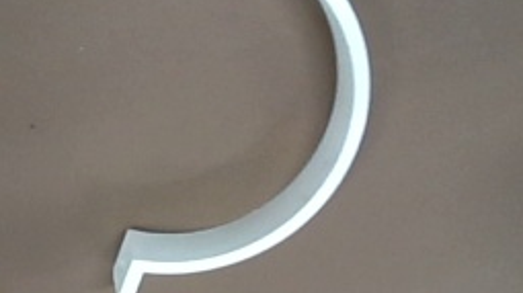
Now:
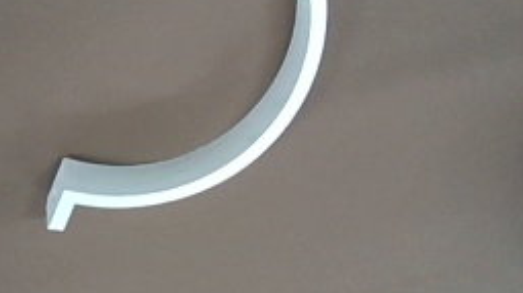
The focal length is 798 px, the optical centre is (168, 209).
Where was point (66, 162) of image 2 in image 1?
[131, 234]
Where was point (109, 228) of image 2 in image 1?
out of view
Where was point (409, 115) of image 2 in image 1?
[449, 165]
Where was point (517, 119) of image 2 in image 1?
out of view
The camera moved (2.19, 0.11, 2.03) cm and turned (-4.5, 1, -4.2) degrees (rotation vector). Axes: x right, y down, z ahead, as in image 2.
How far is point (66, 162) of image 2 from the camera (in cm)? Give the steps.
Same point in image 1: (131, 234)
Lens distortion: small
Without the rotation = (131, 234) rotated by (4.5, -1, 4.2) degrees = (118, 168)
Parallax in x = 118 - 66 = 52 px
Pixels from centre = 118 - 168 = -50 px
Depth = (focal length * move right - pixels from centre * move ahead) / parallax = (798 * 2.19 - (-50) * 2.03) / 52 = (1747.62 - (-101.5)) / 52 = 1849.12 / 52 = 35.6 cm
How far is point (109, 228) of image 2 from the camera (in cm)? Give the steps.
Same point in image 1: out of view, so can't triangulate
Estimated depth: about 38.1 cm
